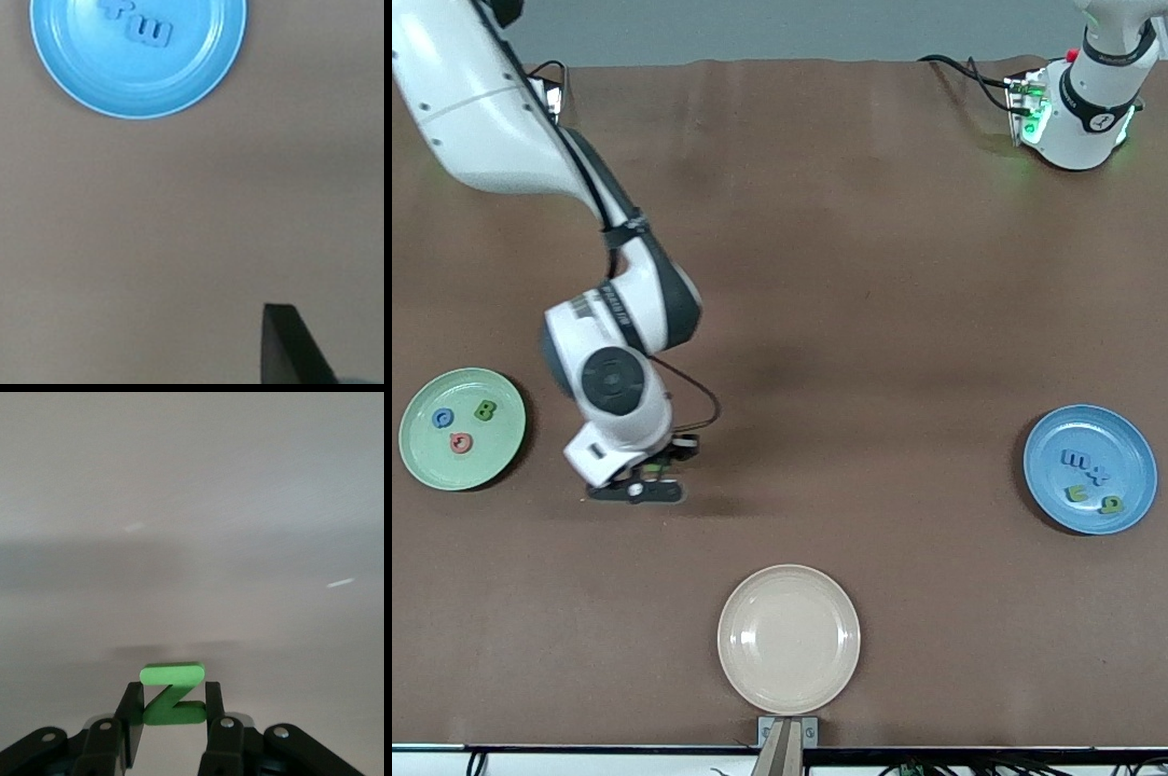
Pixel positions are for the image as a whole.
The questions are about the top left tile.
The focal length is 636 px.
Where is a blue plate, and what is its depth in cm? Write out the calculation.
Position in the image: (141, 10)
Opposite edges: (28, 10), (247, 10)
Size in pixels = 247 - 28 = 219 px
True size ≈ 20.3 cm
Depth = focal length * true size / size in pixels = 636 * 20.3 / 219 = 59.0 cm
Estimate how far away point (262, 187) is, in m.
0.634
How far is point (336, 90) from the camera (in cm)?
61.8
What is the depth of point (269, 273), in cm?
64.9
